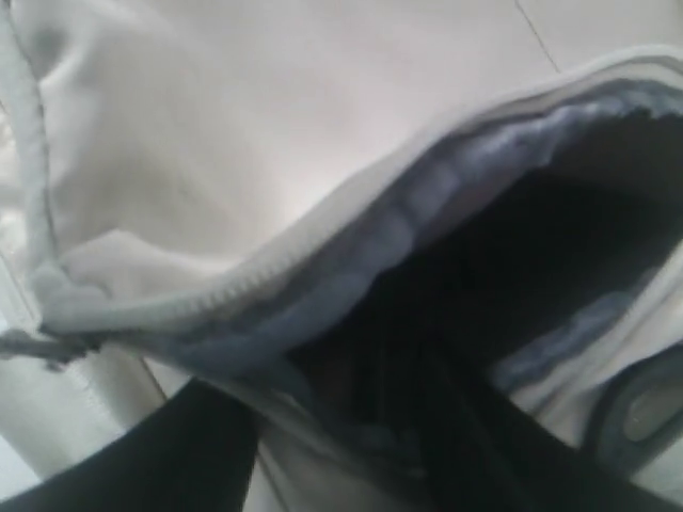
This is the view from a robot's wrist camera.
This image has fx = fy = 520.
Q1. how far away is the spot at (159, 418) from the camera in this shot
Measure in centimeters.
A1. Approx. 8.1 cm

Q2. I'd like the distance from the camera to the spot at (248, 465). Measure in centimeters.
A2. Approx. 10.3 cm

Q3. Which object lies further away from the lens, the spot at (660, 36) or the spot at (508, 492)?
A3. The spot at (660, 36)

